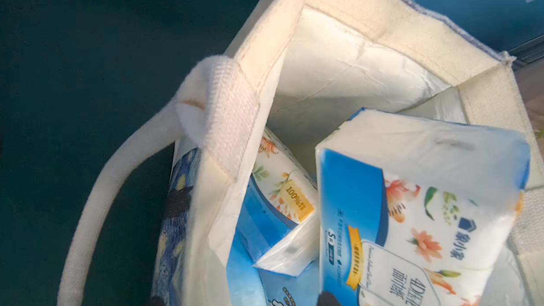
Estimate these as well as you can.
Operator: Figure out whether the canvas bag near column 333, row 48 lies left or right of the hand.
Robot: right
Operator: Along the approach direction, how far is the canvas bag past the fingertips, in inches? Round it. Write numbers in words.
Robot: five inches
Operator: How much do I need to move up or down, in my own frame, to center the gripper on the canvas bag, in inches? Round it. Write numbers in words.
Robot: two inches up
